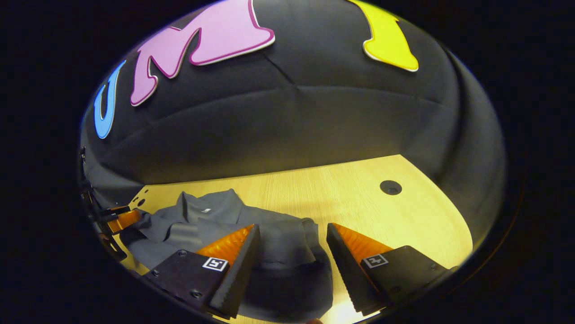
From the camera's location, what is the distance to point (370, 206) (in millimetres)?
234

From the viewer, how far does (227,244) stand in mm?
97

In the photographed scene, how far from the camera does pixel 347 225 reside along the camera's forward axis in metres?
0.21

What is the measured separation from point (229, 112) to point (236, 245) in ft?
0.79

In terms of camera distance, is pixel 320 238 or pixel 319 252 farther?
pixel 320 238

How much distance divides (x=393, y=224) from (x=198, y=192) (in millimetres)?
476

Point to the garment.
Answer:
(211, 221)

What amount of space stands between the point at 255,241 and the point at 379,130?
1.162ft

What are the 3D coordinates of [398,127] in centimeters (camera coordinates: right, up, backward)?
(28.5, 11.3, -27.9)

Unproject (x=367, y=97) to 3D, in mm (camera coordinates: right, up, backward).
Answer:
(157, 154, -225)

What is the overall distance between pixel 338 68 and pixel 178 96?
0.30 m

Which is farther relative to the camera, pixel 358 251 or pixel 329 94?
pixel 329 94

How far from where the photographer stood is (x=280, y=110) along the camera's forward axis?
0.24 meters

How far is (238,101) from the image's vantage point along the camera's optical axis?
221 mm

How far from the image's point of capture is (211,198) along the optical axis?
31.8cm

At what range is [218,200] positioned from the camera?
0.31 m

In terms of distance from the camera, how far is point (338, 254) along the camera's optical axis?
0.09 metres

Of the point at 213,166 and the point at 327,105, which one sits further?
the point at 213,166
